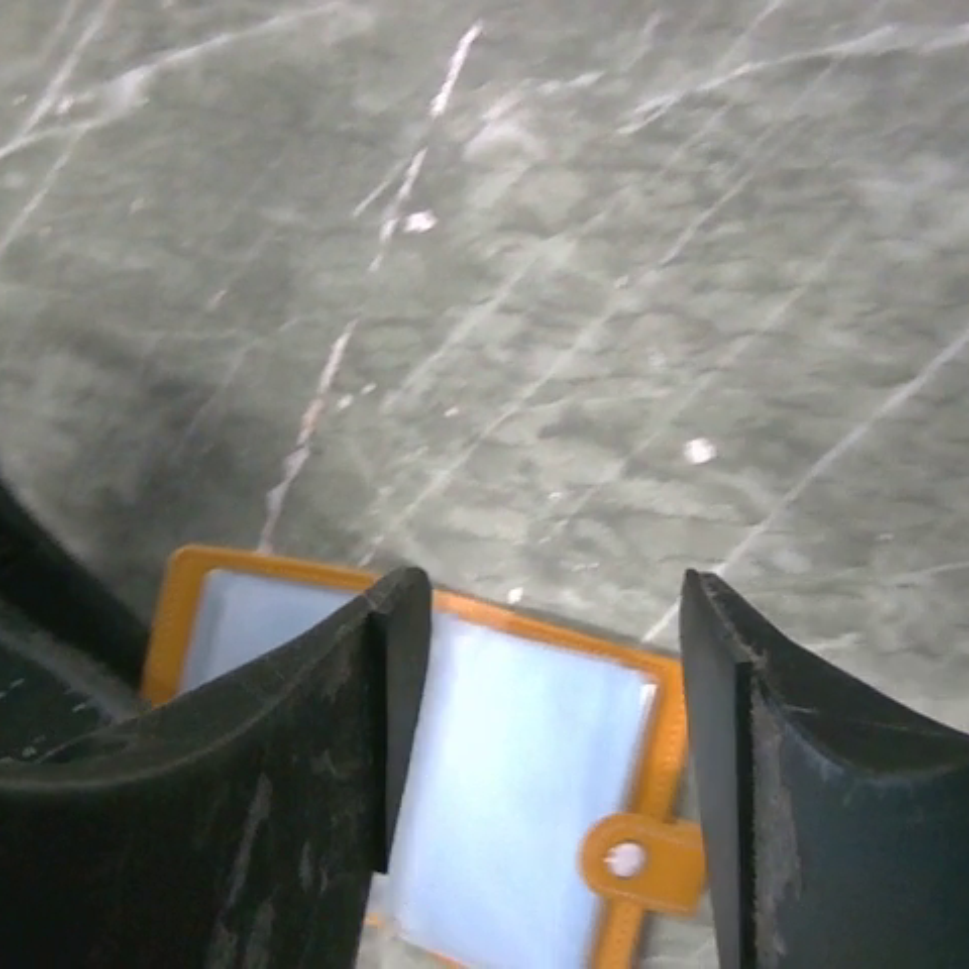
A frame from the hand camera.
Q: State the distance between the gripper fingertips and the holder at 525,747. Reply in plain English.
A: Measured from the fingertips, the holder at 525,747 is 12 cm away.
